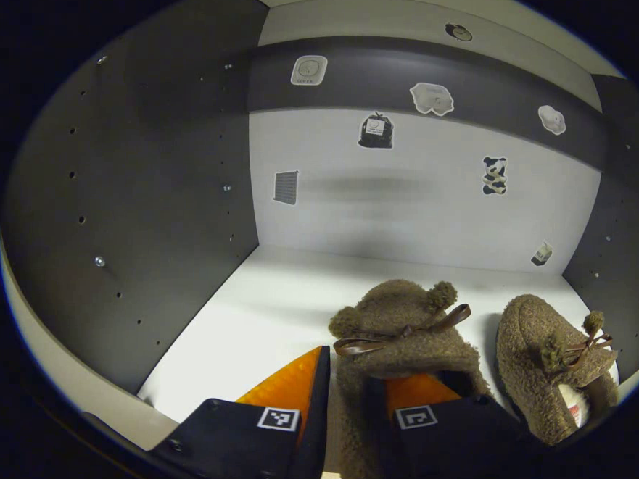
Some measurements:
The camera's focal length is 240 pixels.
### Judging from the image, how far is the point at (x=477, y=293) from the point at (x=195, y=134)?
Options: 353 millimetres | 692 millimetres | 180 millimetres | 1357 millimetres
353 millimetres

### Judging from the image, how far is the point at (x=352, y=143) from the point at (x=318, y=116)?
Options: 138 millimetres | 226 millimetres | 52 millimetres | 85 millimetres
52 millimetres

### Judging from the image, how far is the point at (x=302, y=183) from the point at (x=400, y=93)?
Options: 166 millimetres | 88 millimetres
166 millimetres

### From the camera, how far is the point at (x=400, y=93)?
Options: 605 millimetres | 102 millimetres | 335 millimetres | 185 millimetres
185 millimetres

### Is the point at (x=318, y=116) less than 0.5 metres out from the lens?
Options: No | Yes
Yes

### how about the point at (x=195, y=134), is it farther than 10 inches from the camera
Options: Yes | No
No

